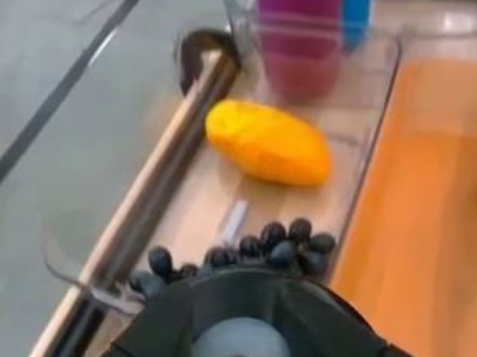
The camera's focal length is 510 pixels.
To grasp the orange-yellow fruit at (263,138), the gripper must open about 5.7cm.
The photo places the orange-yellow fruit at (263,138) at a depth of 39.6cm.
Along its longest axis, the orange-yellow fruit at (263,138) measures 11.0cm.
